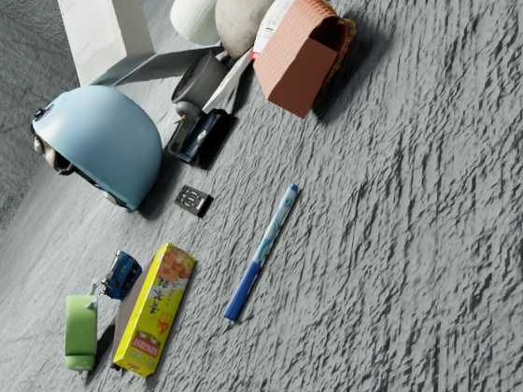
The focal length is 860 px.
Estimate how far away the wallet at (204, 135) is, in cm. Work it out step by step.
Edge pixels: (222, 109), (190, 165)
Actual size ≈ 9.0 cm
Size in the image = sqrt((222 - 190)^2 + (165 - 109)^2) = 64 px
Depth = focal length * actual size / size in the image = 860 * 9.0 / 64 = 120.9 cm
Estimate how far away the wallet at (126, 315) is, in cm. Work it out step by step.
Edge pixels: (150, 262), (117, 369)
Actual size ≈ 13.5 cm
Size in the image = sqrt((150 - 117)^2 + (369 - 262)^2) = 112 px
Depth = focal length * actual size / size in the image = 860 * 13.5 / 112 = 103.7 cm
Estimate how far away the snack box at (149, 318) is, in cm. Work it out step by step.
Edge pixels: (180, 248), (130, 371)
Actual size ≈ 14.7 cm
Size in the image = sqrt((180 - 130)^2 + (371 - 248)^2) = 133 px
Depth = focal length * actual size / size in the image = 860 * 14.7 / 133 = 95.1 cm
